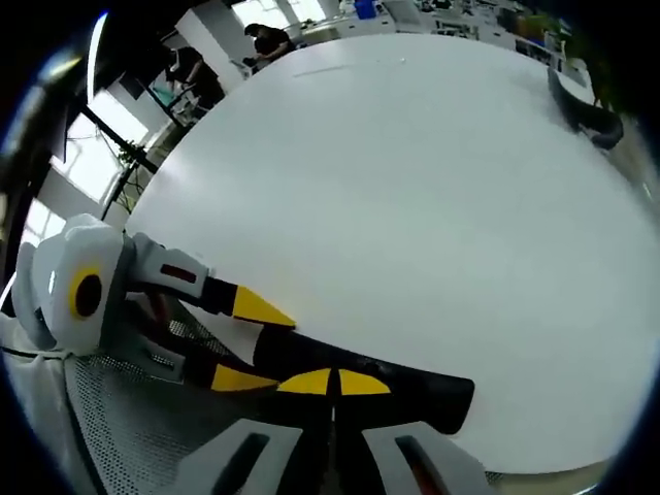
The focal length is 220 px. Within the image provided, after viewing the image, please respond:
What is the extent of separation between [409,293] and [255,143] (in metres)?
0.319

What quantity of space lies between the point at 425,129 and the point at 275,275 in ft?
0.732

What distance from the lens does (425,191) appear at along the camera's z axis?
0.165 metres

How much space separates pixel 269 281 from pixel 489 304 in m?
0.174

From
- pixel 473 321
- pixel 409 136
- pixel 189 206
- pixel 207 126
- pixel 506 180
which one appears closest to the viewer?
pixel 473 321

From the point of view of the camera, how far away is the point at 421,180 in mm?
170

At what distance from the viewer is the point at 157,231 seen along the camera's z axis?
32.2cm

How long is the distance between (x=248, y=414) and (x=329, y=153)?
0.267 m

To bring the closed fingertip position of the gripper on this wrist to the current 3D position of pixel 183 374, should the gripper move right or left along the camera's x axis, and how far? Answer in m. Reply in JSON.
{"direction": "left", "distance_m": 0.110}

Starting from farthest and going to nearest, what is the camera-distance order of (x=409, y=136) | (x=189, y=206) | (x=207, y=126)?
(x=207, y=126) → (x=189, y=206) → (x=409, y=136)

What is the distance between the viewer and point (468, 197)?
0.150 m

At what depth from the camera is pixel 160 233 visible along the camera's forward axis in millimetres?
312

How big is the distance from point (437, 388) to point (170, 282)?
0.583 feet

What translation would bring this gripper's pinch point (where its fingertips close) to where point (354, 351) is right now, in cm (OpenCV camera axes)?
(0.4, 0.3, 1.2)

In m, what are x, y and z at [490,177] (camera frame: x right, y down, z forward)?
(0.145, -0.080, 0.148)

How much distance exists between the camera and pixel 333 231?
18.0 centimetres

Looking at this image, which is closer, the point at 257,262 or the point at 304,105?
the point at 257,262

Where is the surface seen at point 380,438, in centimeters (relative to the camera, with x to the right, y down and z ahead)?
(1.5, 5.3, 5.0)

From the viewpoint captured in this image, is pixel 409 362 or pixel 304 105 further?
pixel 304 105

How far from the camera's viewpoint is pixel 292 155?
0.801ft

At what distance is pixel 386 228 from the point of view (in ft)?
0.542

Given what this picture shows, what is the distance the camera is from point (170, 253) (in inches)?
4.55

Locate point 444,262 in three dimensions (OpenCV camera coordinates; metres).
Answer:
(0.080, -0.002, 0.140)

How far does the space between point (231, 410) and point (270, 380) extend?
55 mm

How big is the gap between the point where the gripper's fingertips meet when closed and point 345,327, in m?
0.023

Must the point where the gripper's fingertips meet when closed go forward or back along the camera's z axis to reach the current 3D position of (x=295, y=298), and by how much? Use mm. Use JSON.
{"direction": "forward", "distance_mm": 41}

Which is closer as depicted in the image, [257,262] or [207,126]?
[257,262]
